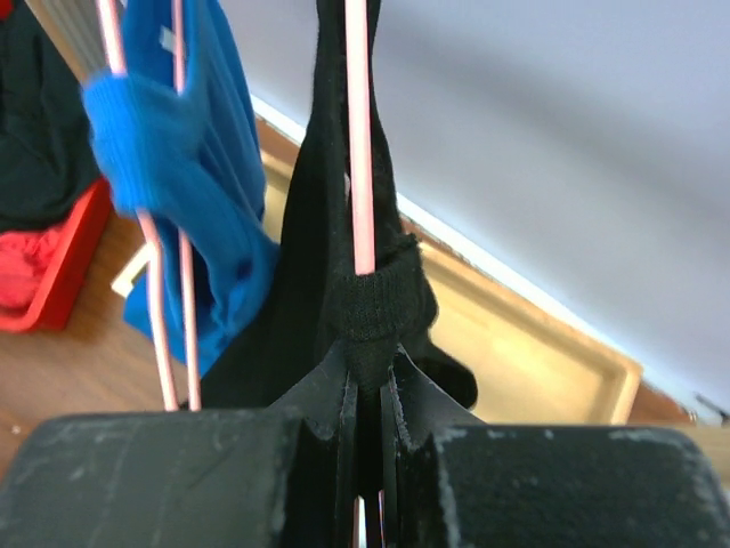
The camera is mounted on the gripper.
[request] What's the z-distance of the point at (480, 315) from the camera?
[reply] around 56.9 cm
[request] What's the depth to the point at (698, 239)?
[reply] around 40.5 cm
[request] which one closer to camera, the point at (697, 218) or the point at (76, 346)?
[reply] the point at (697, 218)
